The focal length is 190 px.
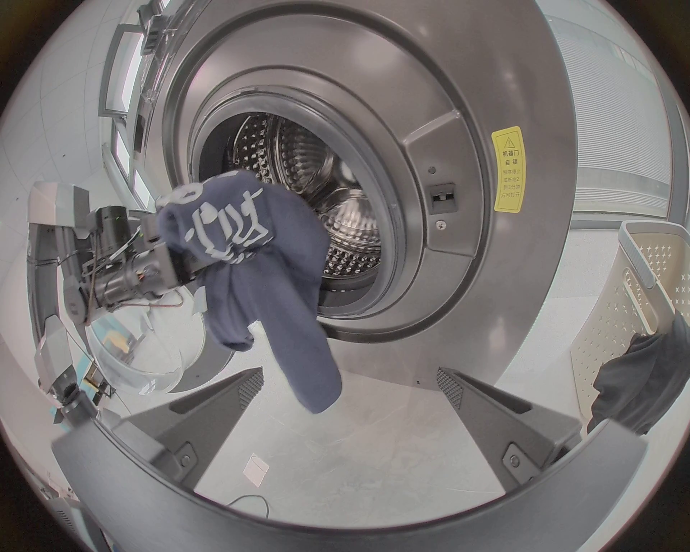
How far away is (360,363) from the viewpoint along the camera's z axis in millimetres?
414

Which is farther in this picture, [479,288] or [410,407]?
[410,407]

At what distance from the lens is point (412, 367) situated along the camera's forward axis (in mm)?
327

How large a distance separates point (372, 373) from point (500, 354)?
32.1cm

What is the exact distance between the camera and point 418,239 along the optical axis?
151 millimetres

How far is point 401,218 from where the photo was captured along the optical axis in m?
0.141

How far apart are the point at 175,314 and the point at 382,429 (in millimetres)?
517

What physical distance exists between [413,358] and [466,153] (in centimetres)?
30.7

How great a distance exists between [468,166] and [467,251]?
0.067 meters

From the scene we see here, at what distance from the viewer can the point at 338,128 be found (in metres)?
0.111

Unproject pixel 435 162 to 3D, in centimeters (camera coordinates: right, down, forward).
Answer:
(5.9, -7.5, 10.4)

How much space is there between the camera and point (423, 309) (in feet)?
0.677

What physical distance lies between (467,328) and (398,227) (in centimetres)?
15.0

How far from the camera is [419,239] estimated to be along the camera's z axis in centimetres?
15.1

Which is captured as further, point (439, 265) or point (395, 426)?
point (395, 426)

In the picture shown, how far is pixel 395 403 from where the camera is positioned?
0.410 meters

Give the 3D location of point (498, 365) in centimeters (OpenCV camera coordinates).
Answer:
(23.8, 14.0, 22.2)

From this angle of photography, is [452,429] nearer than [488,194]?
No

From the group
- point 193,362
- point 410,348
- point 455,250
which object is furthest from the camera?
point 193,362

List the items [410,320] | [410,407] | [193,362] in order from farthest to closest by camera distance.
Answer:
[410,407] > [193,362] > [410,320]

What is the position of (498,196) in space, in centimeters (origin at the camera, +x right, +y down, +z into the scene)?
(9.9, -5.1, 9.4)

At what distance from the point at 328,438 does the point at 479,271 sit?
1.729 ft

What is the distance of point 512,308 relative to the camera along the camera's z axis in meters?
0.146
